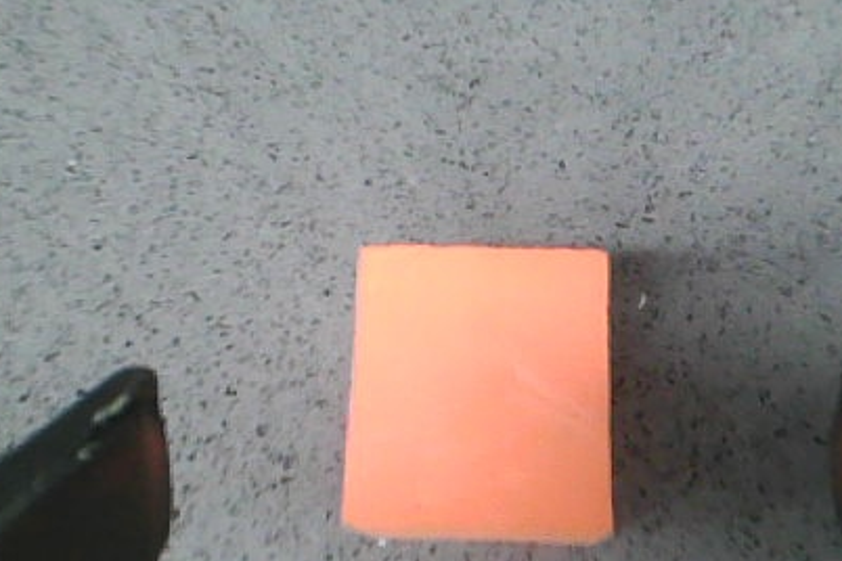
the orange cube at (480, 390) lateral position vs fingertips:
left by 8 millimetres
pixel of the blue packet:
can't see any blue packet
